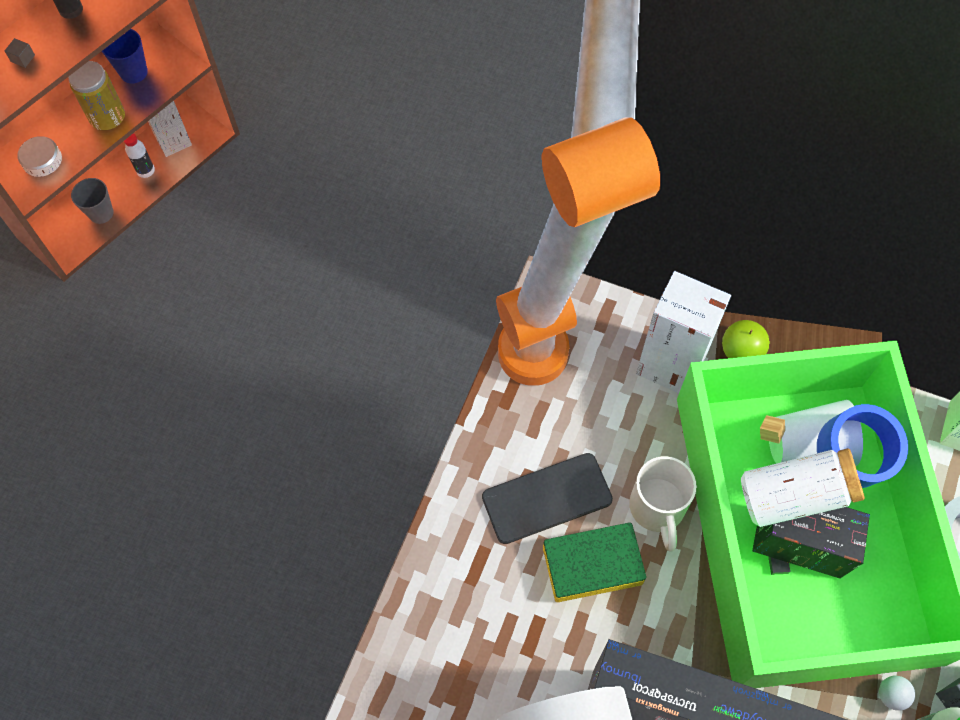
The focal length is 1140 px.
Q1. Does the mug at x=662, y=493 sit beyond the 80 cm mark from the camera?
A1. yep

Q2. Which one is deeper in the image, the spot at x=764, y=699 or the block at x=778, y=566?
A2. the block at x=778, y=566

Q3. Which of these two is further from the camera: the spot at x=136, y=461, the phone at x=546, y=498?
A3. the spot at x=136, y=461

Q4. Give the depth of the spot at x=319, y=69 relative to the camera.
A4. 289 cm

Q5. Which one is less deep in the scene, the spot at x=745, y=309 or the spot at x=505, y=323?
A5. the spot at x=505, y=323

